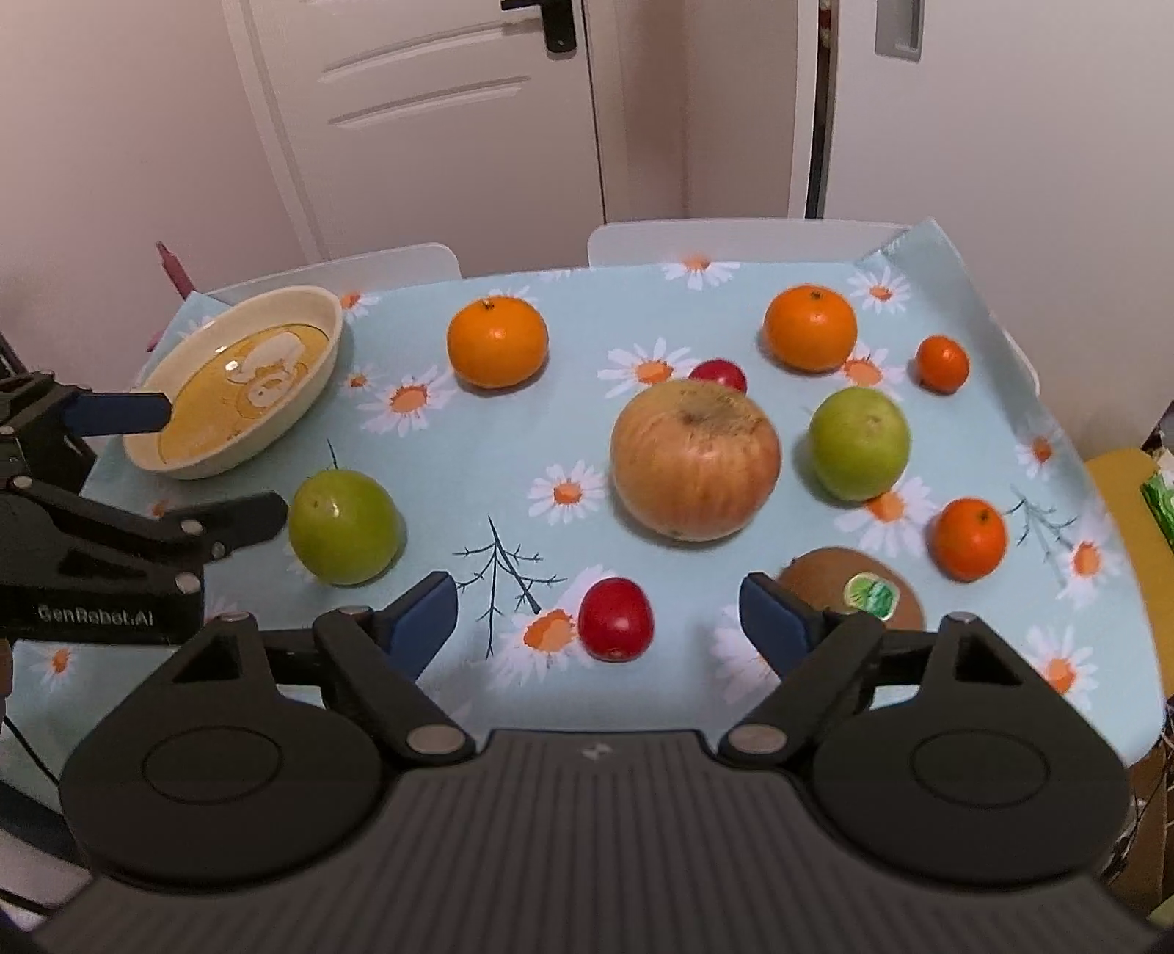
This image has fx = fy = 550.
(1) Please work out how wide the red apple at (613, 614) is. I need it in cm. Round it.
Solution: Something like 3 cm.
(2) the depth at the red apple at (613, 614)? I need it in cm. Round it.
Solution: 20 cm, roughly.
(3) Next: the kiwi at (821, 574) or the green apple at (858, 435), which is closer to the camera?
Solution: The kiwi.
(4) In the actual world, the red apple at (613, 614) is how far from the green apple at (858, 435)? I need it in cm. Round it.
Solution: Roughly 13 cm in a straight line.
